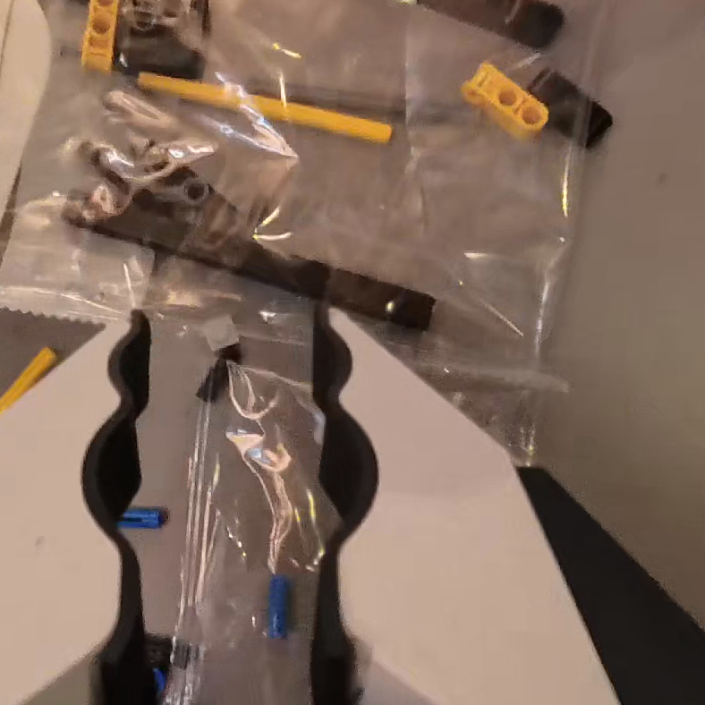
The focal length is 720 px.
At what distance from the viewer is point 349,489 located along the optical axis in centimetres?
10.1

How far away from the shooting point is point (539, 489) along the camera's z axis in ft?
0.31

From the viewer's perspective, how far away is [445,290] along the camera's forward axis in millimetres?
202

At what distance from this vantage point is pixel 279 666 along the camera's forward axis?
0.18 meters

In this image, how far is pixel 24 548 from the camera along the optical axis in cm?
7.4

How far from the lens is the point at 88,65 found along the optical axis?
19.9 centimetres

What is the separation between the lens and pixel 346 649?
0.07 m

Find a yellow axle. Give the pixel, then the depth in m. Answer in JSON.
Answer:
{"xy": [266, 107], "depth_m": 0.203}

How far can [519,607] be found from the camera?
77 millimetres
